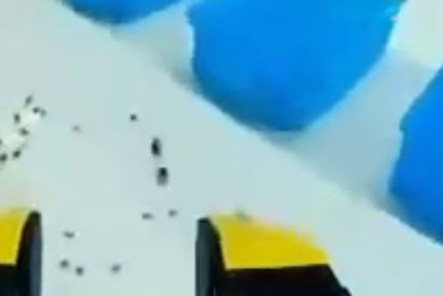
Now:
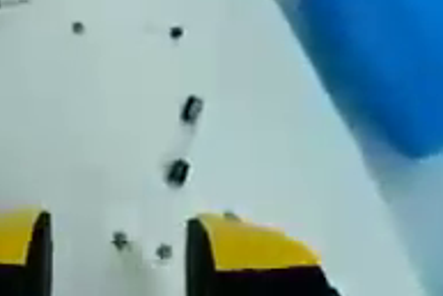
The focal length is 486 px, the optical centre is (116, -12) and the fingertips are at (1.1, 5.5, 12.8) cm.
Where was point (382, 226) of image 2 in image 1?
[300, 170]
